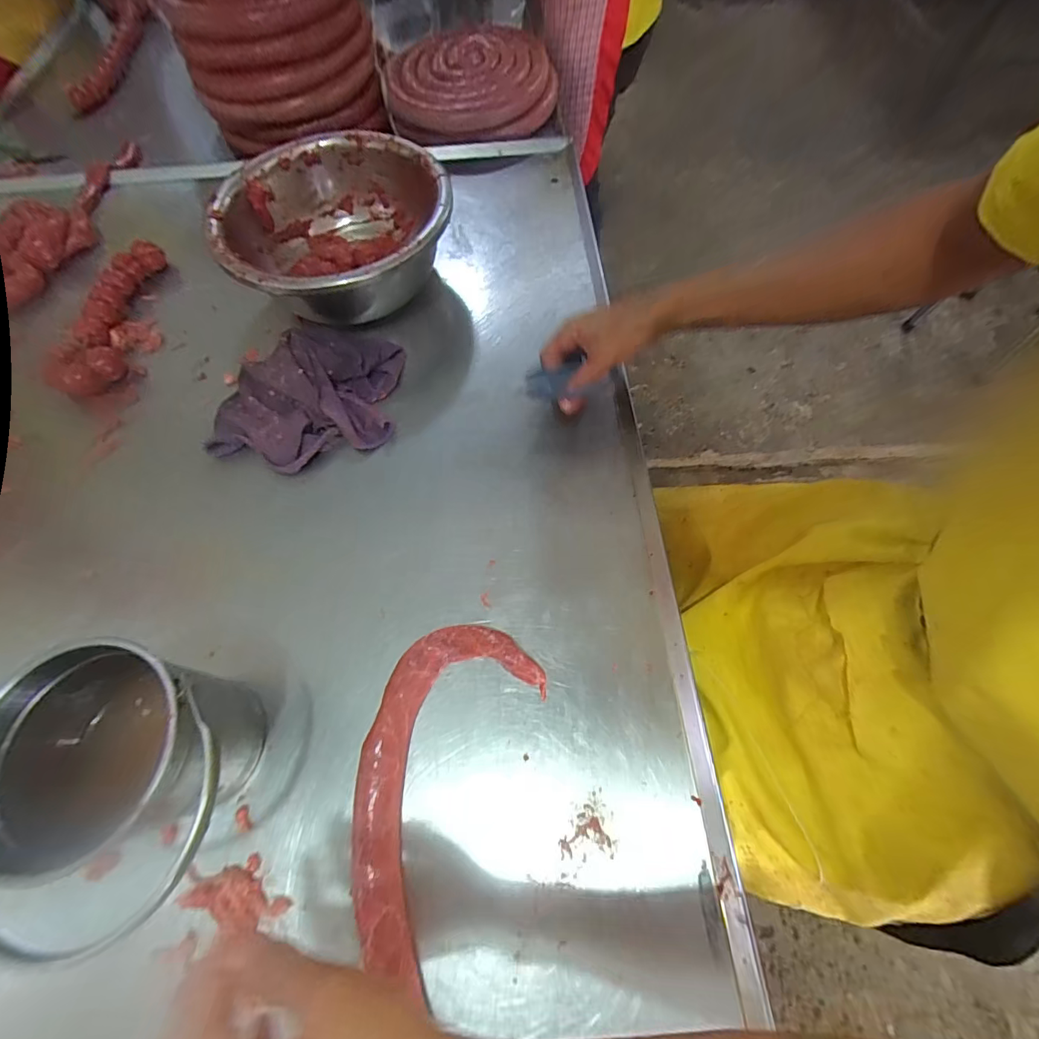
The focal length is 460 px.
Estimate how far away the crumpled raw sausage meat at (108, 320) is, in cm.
59.6
